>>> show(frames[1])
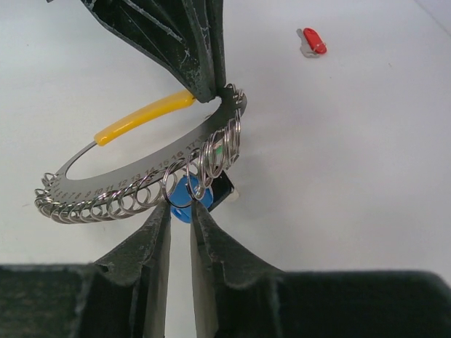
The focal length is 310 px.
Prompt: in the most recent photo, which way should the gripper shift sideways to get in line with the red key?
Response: right

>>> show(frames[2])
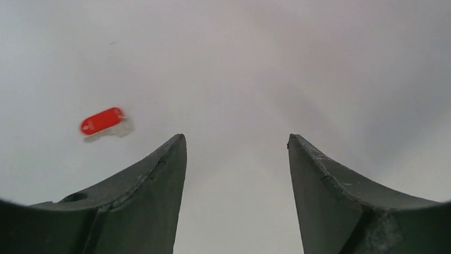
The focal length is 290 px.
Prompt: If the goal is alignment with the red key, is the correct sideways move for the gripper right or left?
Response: left

